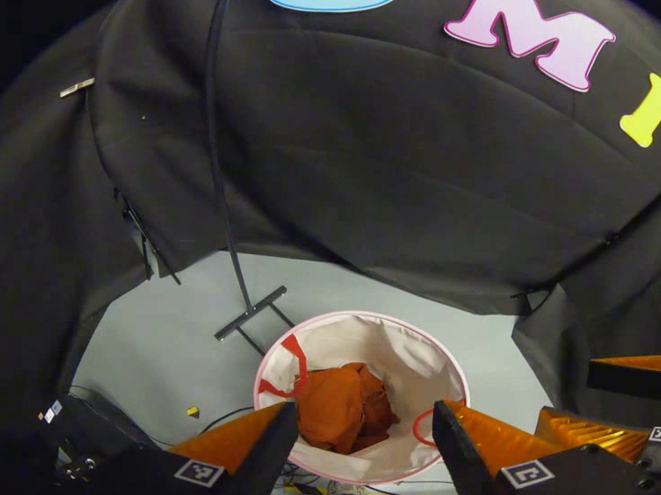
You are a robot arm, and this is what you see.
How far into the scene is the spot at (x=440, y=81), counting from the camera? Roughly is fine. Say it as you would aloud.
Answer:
Forty-three centimetres
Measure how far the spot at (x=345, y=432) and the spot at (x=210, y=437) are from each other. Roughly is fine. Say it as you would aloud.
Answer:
Sixty-two centimetres
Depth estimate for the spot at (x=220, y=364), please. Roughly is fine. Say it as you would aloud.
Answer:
Eighty-four centimetres
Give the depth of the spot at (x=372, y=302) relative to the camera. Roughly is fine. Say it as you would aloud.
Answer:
One hundred one centimetres
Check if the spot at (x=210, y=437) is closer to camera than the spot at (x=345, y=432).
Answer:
Yep
